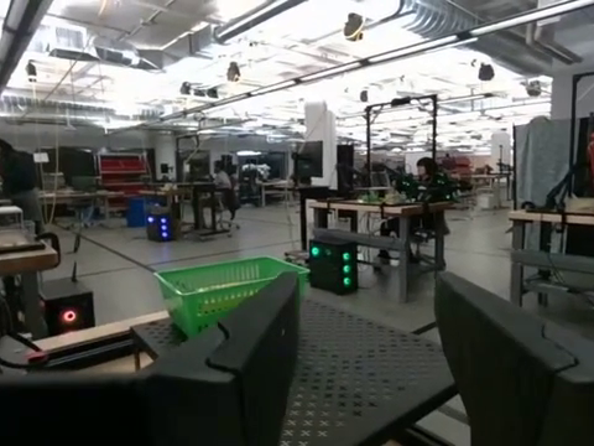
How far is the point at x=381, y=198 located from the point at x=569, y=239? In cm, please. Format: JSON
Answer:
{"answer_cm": 155.4}
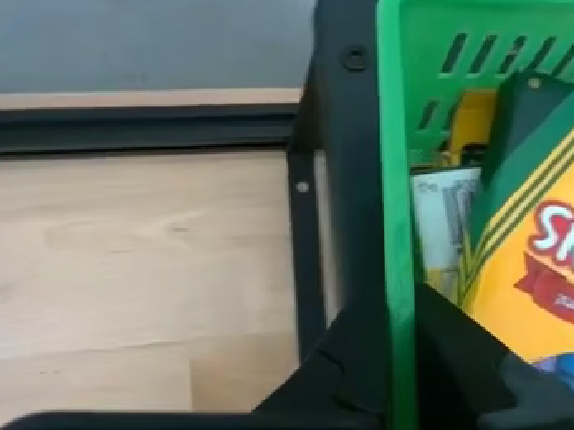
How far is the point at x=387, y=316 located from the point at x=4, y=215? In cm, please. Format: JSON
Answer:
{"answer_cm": 21.7}
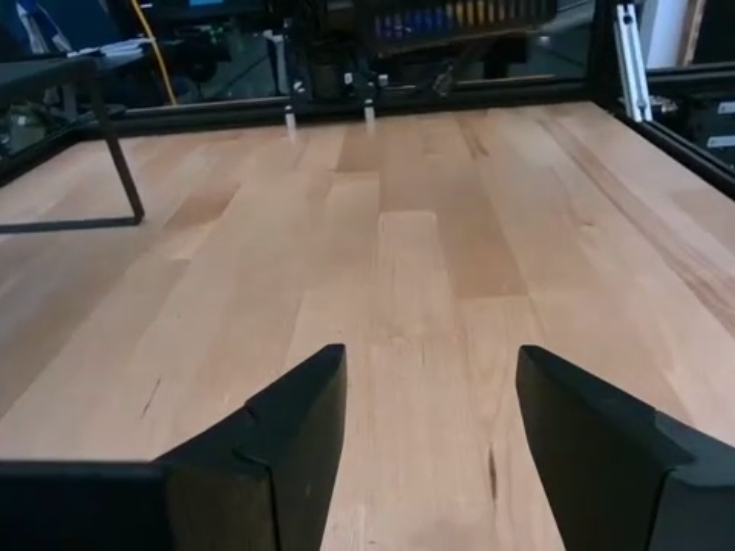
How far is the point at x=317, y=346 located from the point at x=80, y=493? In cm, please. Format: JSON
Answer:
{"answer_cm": 23.7}
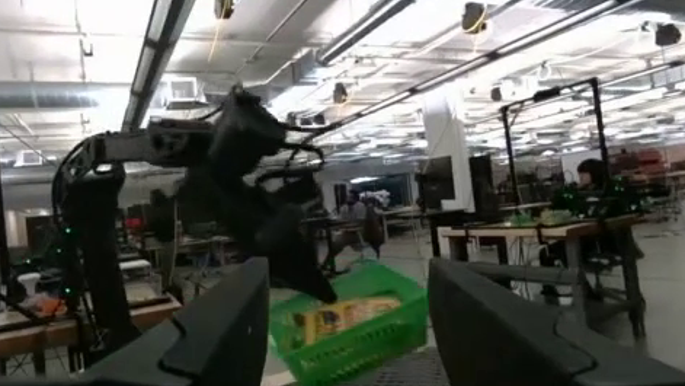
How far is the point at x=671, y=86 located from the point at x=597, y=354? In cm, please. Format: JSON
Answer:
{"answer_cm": 630.7}
